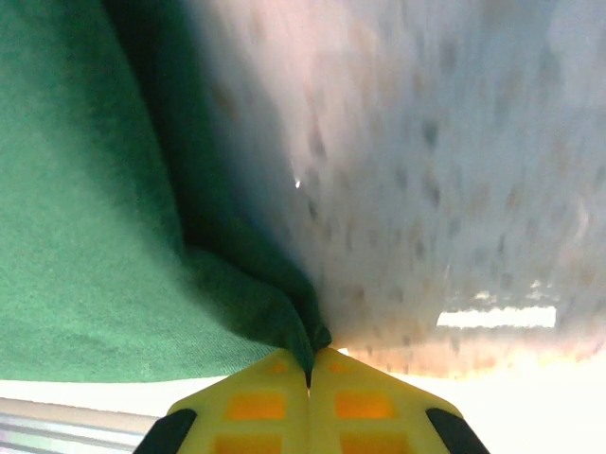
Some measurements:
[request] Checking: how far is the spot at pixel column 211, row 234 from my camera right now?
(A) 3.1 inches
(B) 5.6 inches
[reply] A
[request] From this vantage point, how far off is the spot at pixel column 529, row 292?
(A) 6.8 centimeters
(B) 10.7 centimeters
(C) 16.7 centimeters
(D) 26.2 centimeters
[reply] A
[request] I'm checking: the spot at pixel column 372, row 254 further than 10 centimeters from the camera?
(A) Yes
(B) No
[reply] B
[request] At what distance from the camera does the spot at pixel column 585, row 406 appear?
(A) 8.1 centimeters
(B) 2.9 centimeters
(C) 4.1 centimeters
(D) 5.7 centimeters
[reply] A
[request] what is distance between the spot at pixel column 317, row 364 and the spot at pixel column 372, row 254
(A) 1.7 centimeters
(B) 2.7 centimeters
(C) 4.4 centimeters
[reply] B
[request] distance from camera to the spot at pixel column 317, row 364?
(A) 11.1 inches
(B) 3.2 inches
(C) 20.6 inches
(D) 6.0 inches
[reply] B
